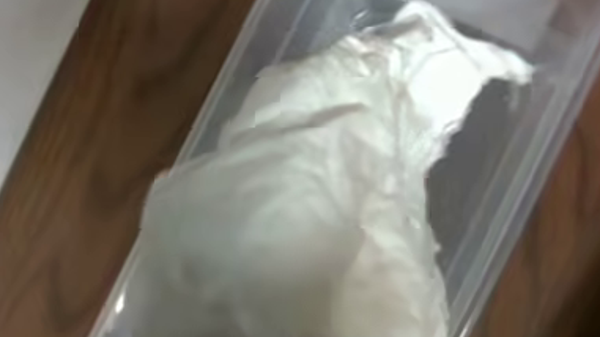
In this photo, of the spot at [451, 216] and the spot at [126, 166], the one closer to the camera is the spot at [451, 216].
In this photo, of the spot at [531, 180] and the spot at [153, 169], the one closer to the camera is the spot at [531, 180].
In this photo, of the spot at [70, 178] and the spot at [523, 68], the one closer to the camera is the spot at [523, 68].
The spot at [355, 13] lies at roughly 30.4 centimeters from the camera.
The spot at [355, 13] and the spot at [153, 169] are 15.8 centimeters apart.
